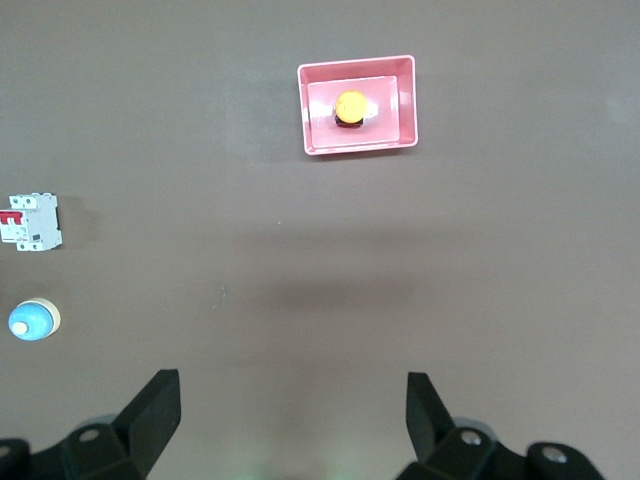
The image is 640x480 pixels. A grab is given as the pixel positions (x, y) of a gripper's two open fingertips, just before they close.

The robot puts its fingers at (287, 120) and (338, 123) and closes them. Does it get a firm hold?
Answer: No

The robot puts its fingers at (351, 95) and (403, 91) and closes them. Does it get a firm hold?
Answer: No

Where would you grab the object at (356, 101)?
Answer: [[329, 97], [369, 121]]

